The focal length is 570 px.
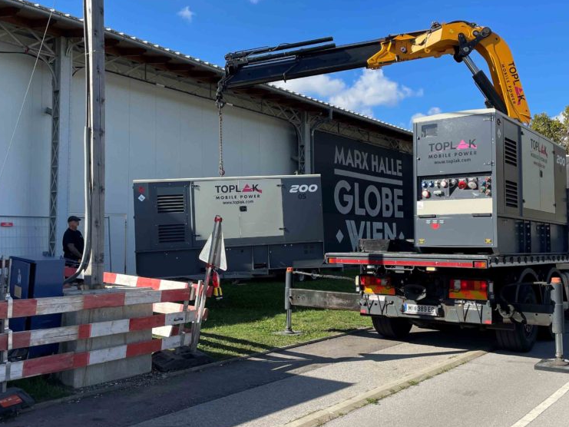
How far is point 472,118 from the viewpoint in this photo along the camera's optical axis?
814cm

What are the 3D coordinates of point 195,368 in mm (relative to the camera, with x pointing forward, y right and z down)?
(7283, -1114, 1949)

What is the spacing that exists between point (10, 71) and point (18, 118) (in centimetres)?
115

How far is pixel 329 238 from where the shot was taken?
21522 millimetres

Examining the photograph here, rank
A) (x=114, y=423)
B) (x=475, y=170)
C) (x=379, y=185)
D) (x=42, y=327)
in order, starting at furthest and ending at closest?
(x=379, y=185) > (x=475, y=170) > (x=42, y=327) > (x=114, y=423)

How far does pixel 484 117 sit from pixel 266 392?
4.88 meters

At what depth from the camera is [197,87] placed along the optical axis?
61.0 feet

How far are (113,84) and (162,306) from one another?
9935 millimetres

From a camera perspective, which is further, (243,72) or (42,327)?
(243,72)

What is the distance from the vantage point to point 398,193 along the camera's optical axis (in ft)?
89.4

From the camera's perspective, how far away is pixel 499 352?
27.6 feet

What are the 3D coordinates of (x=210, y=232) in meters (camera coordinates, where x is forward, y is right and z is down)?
(13.98, -1.80, 0.45)

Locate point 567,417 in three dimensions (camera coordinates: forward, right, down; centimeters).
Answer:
(515, 263, 190)

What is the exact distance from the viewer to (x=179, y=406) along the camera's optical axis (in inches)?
227

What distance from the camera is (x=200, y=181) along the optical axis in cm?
1413

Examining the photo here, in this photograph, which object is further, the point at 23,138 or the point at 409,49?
the point at 23,138

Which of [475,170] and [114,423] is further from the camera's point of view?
[475,170]

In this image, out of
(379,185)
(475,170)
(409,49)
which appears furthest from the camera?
(379,185)

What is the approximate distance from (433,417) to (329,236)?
53.4ft

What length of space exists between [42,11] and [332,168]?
13033 mm

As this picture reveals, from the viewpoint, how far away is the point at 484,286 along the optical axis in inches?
305

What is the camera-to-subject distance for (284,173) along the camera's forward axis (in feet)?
74.0

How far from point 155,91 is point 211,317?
348 inches
